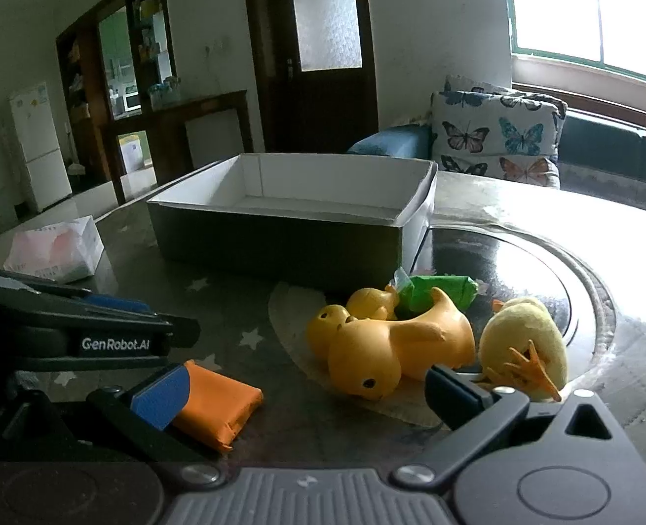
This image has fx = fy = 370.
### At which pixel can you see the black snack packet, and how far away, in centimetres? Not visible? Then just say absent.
absent

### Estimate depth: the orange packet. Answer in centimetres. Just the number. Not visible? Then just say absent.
20.0

